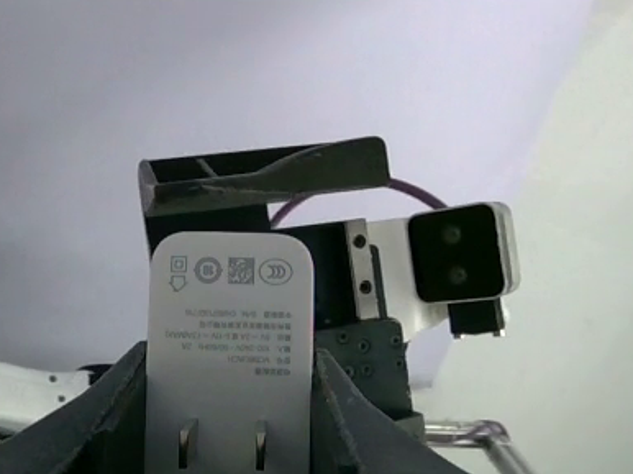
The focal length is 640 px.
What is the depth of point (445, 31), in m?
0.717
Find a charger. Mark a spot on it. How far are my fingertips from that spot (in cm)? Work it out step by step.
Where the fingertips would meet: pixel (236, 357), depth ~ 14.9 cm
Charger: pixel (228, 361), depth ~ 12.0 cm
Ahead = object depth - fingertip depth = 12.0 - 14.9 = -2.9 cm
Right of the fingertips ~ 0.0 cm
Down from the fingertips ~ -0.3 cm
Straight-line distance = sqrt(ahead**2 + right**2 + down**2) = sqrt((-2.9)**2 + 0.0**2 + (-0.3)**2) = 2.9 cm
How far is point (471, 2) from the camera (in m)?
0.707
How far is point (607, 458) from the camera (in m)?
1.098
